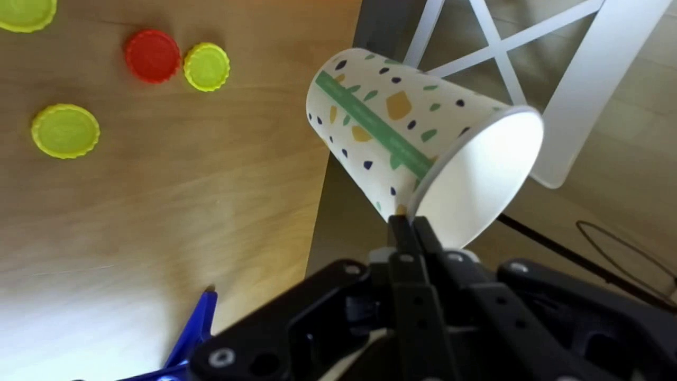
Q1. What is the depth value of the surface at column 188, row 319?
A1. Roughly 39.0 cm from the viewpoint.

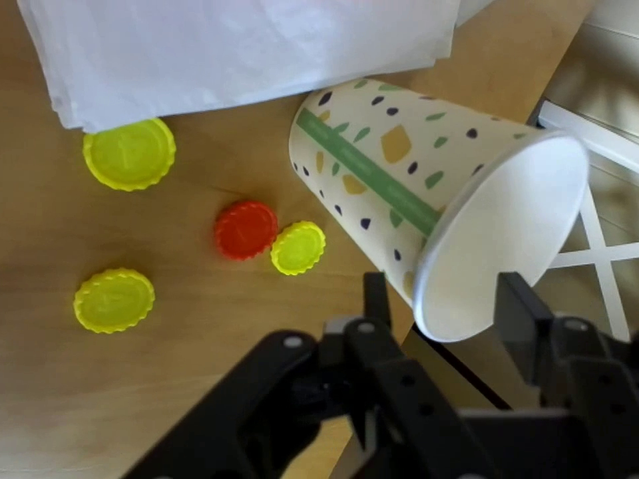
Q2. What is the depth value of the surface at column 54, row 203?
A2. Roughly 18.9 cm from the viewpoint.

